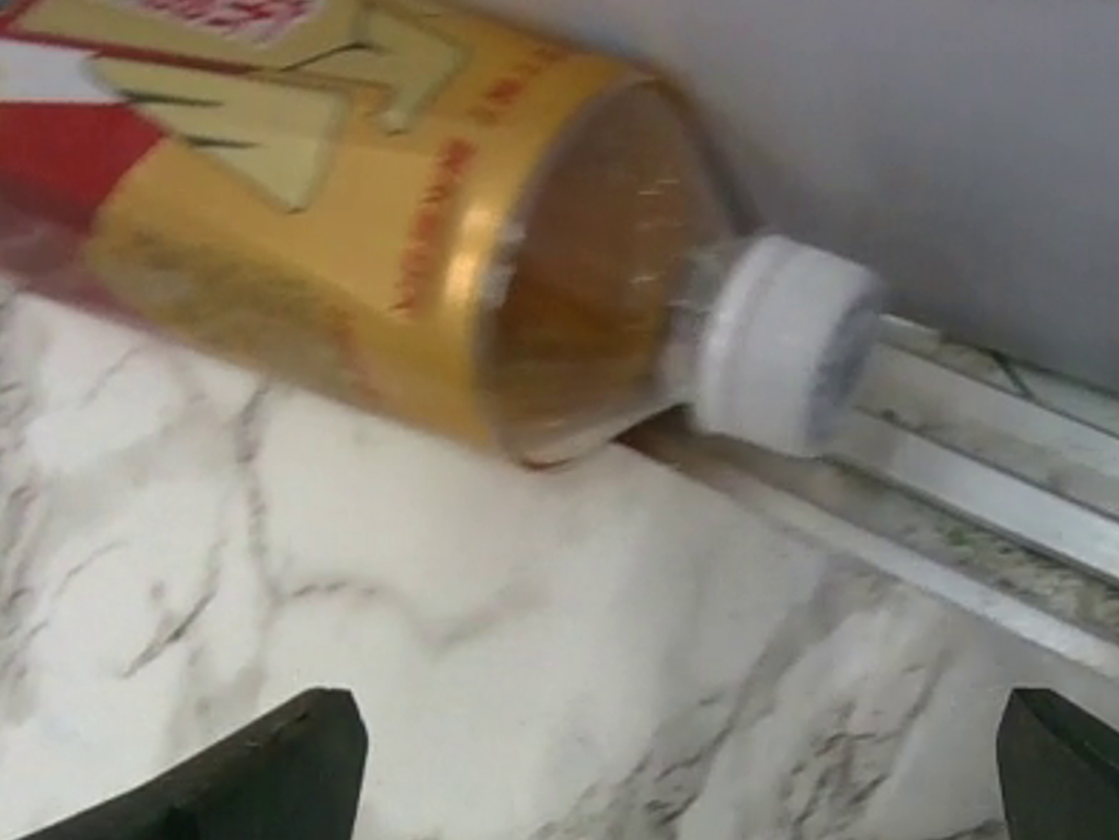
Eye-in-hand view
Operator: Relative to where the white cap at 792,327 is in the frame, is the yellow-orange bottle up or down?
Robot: up
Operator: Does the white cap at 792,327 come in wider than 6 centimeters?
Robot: no
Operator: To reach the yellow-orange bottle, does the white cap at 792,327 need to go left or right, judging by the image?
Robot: left
